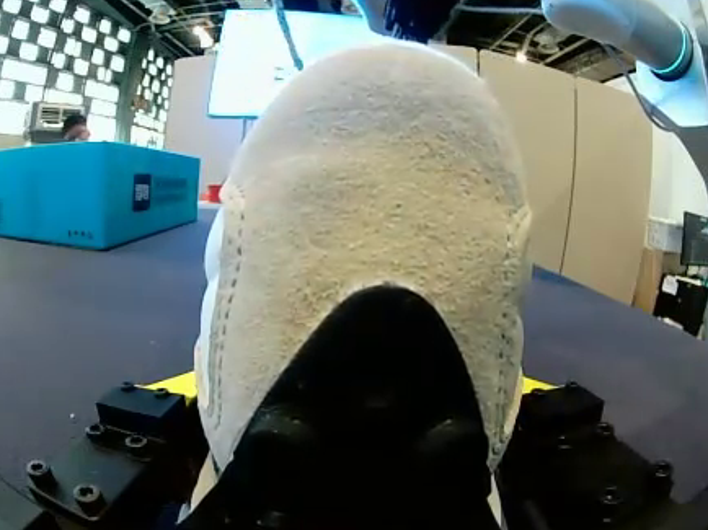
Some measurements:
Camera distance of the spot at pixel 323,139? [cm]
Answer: 6.1 centimetres
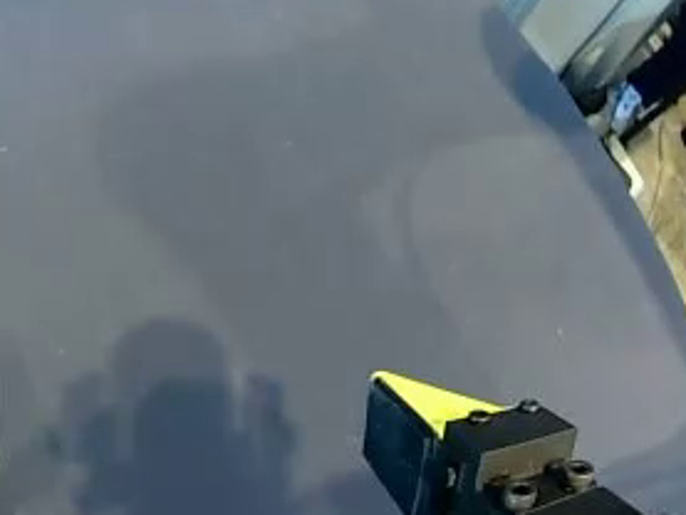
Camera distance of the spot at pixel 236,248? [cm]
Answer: 32.4 centimetres
